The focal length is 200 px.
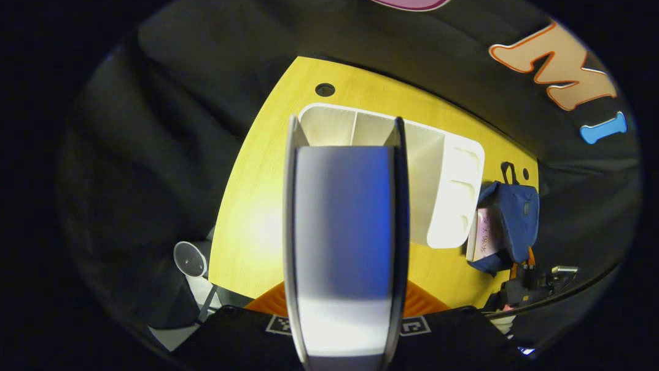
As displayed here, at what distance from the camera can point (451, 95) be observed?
0.442 m

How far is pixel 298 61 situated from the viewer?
0.491 m

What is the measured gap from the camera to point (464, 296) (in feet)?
1.404

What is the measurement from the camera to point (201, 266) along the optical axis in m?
0.830

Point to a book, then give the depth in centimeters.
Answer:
(343, 239), 6.9 centimeters

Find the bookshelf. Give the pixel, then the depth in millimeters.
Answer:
(446,190), 310 millimeters

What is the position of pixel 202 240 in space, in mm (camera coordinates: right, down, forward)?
(-766, 360, 953)

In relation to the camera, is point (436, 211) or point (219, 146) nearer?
point (436, 211)

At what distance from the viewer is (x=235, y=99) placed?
1.831 ft

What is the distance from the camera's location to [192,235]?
2.757 feet

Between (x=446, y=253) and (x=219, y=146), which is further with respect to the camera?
(x=219, y=146)

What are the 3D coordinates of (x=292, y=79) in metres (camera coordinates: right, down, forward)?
(-0.113, -0.344, 0.482)

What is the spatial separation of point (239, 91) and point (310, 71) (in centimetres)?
24.2

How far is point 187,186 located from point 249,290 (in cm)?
51.2

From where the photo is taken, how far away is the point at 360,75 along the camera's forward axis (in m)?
0.499

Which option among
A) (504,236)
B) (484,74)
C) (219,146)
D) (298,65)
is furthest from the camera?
(219,146)

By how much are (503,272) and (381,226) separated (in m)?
0.821

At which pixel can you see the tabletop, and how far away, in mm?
(256, 208), 408 mm

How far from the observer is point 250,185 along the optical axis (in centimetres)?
41.5

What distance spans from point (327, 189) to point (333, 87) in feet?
1.695
